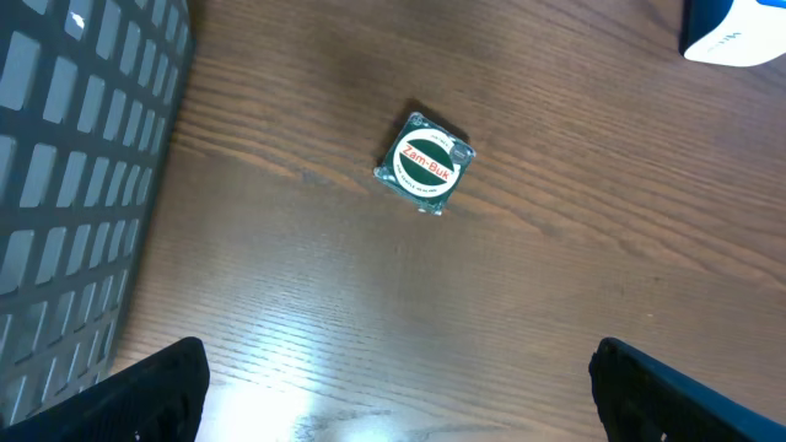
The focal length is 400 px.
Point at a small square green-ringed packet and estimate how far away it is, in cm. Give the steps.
Position in the image: (430, 157)
Endpoints: (404, 196), (446, 132)
Size in the image = √((446 − 404)² + (196 − 132)²) = 77 px
Real size ≈ 6.3 cm
Distance from the camera = focal length × real size ÷ size in the image = 400 × 6.3 ÷ 77 = 32.7 cm
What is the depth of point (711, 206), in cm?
39.0
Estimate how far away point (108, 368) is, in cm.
29.4
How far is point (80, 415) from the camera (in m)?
0.064
